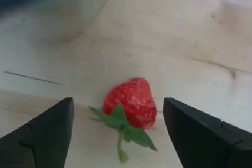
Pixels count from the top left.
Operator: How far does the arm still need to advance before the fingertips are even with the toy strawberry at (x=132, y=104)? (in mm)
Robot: 7 millimeters
